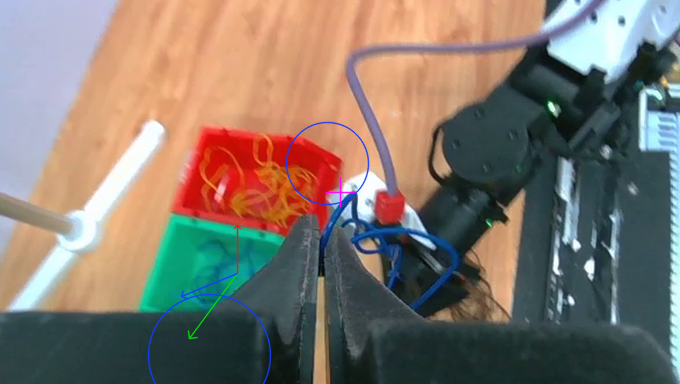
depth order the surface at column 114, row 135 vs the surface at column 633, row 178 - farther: The surface at column 114, row 135
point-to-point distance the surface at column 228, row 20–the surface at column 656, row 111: 62.0 centimetres
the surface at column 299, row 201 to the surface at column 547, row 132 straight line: 34.9 centimetres
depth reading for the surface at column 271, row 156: 64.6 centimetres
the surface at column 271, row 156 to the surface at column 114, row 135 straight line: 28.8 centimetres
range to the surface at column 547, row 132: 38.5 centimetres
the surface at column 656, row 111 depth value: 60.8 centimetres
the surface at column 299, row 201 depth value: 65.7 centimetres
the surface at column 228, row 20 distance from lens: 79.4 centimetres
